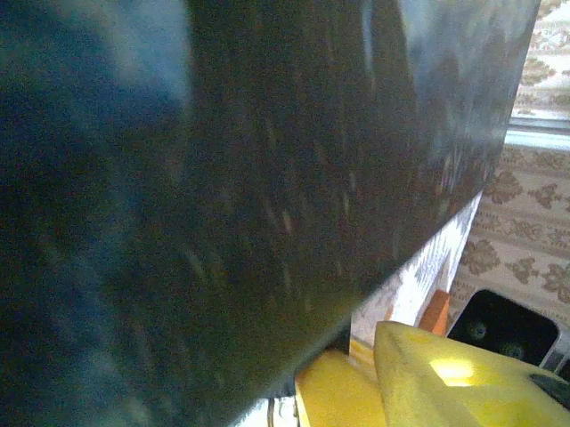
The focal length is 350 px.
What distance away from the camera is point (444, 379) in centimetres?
7.3

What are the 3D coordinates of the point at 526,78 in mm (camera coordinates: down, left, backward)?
(-219, -385, -554)

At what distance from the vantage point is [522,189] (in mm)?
640

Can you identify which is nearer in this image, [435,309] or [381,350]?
[381,350]

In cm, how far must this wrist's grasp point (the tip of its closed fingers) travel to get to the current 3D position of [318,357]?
1.6

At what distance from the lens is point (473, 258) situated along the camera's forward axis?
0.645 metres

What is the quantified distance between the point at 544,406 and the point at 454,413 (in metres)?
0.015

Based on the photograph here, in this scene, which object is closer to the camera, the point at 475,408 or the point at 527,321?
the point at 475,408

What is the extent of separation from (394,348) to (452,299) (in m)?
0.645

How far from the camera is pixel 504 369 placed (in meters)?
0.065

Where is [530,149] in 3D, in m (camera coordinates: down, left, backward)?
(-0.122, -0.462, -0.654)

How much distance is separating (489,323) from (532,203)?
1.922 feet

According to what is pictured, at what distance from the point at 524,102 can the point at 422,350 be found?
70.1 centimetres

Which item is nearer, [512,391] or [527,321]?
[512,391]

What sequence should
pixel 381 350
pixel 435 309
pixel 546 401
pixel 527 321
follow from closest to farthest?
pixel 546 401 → pixel 381 350 → pixel 527 321 → pixel 435 309

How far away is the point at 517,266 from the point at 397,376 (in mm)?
655

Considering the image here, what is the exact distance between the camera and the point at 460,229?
532 mm

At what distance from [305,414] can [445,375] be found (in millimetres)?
45

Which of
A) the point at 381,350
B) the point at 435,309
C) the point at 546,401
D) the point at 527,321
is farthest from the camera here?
the point at 435,309

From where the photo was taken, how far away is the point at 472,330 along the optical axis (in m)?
0.164

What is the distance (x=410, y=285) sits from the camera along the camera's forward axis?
372 mm

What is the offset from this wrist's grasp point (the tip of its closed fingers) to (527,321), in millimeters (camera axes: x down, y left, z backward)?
(12, -102, -55)

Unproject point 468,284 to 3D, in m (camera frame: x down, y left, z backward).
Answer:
(0.130, -0.332, -0.636)

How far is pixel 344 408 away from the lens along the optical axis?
0.098m

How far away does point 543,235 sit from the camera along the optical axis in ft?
1.970

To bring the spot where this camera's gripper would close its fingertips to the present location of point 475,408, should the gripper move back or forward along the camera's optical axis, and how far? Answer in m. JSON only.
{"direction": "back", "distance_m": 0.035}
